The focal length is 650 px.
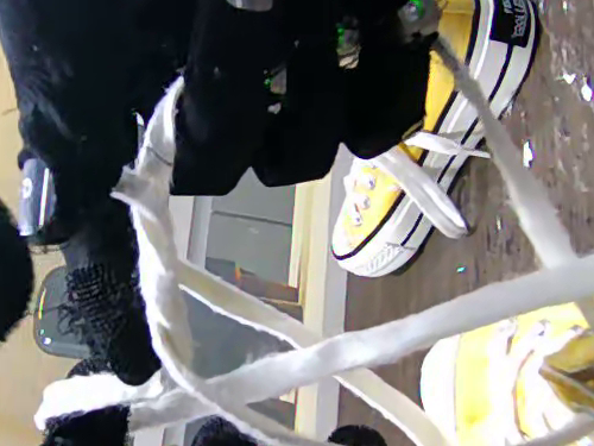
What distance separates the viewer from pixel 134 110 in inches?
5.28

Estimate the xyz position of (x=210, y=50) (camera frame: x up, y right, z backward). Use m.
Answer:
(0.033, -0.017, -0.123)

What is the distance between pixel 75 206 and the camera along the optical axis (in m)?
0.121

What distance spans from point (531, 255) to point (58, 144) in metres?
0.237

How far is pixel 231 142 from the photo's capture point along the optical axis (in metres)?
0.132

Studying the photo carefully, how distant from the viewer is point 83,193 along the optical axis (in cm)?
12.1

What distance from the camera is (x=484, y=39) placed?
0.340 metres

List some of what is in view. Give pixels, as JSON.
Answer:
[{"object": "laces", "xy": [398, 340]}]

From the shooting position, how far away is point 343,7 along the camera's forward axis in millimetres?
144

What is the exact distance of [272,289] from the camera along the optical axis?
594 millimetres

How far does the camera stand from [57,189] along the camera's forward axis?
0.396 feet

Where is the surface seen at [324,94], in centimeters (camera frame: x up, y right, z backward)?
(2.8, 0.5, -14.3)
